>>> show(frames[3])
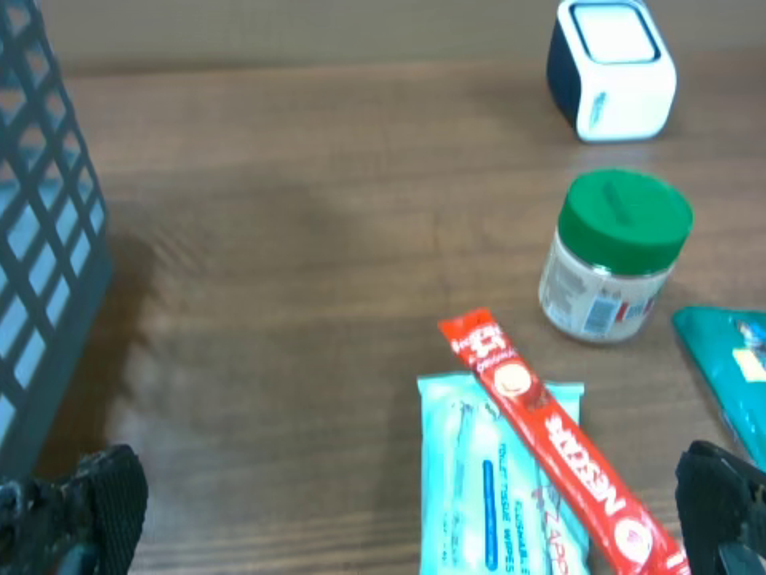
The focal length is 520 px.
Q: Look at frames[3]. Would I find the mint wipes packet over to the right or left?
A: Right
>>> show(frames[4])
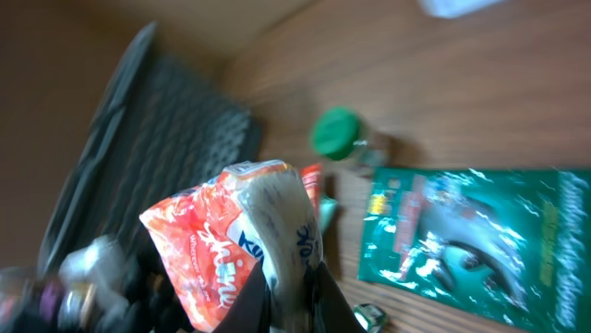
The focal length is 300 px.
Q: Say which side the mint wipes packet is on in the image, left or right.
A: Right
